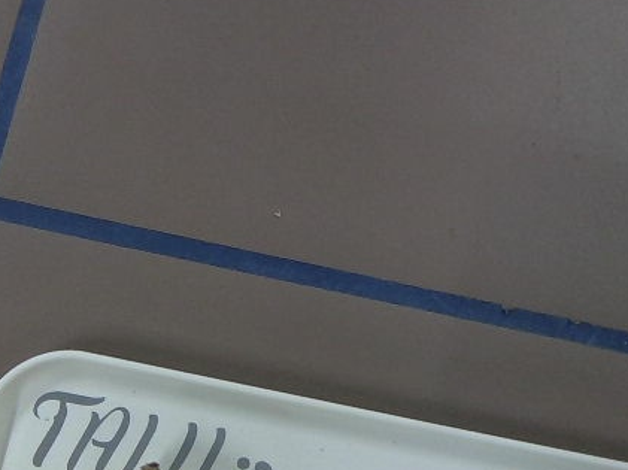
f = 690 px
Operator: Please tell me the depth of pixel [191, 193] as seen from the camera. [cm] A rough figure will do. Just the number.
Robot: 30
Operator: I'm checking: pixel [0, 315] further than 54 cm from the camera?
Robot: No.
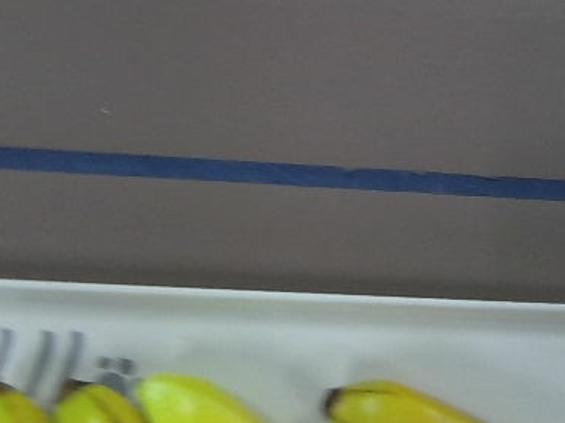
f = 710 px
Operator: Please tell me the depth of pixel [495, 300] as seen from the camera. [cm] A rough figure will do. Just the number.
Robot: 31
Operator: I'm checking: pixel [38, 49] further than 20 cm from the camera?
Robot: Yes.
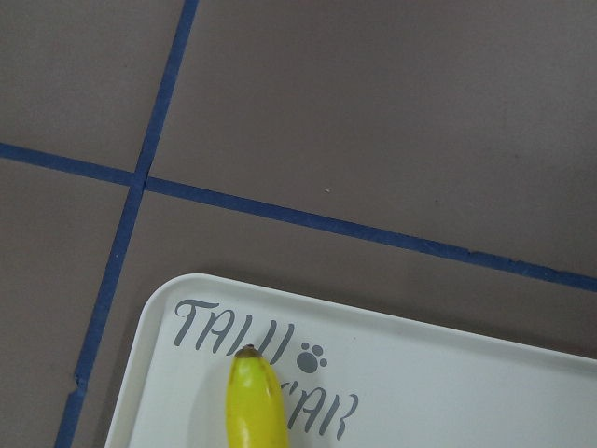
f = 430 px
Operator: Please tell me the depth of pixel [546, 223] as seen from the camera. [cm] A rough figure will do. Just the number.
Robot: 31
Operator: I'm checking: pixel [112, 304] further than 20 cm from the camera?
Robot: Yes.
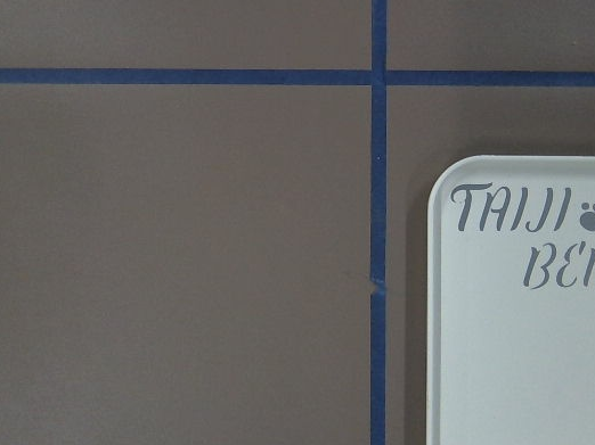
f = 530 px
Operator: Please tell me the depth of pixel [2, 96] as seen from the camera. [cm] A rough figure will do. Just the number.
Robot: 34
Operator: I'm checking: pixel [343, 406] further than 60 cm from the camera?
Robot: No.
